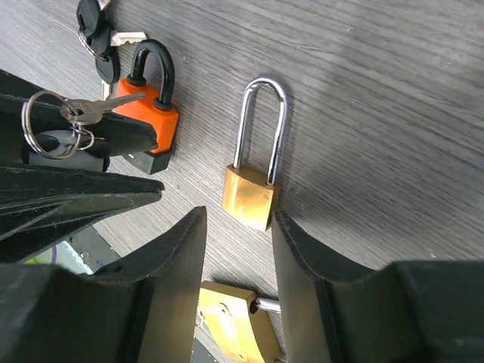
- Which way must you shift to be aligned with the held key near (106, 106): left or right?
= left
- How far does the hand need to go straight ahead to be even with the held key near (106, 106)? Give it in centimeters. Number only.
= 2.2
